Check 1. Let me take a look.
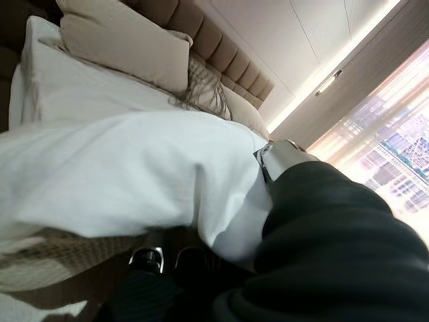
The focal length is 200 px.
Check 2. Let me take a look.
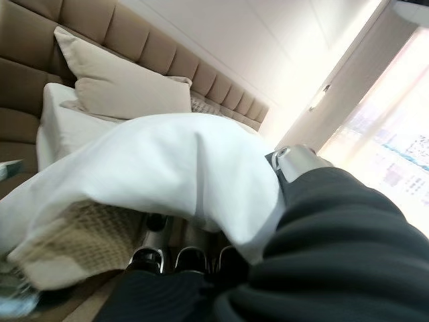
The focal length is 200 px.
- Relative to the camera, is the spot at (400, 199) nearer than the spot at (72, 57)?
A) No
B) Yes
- A
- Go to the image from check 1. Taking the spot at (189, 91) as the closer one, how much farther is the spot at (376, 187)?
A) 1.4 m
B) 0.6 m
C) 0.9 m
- A
